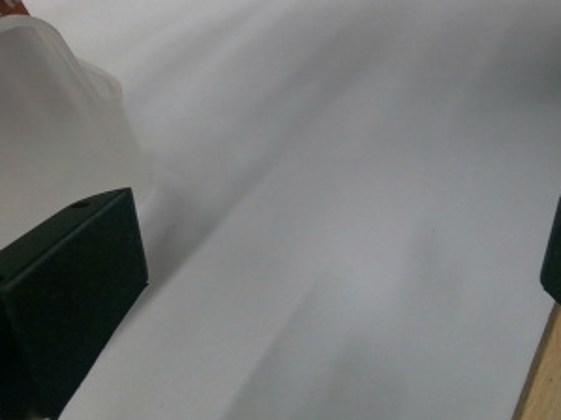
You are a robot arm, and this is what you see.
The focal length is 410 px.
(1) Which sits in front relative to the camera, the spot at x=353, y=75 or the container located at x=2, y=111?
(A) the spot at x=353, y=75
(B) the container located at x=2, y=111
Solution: (B) the container located at x=2, y=111
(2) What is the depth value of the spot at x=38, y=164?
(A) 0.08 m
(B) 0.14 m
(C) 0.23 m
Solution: (B) 0.14 m
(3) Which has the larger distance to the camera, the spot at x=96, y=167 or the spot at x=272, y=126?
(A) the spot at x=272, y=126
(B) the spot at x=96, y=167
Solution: (A) the spot at x=272, y=126
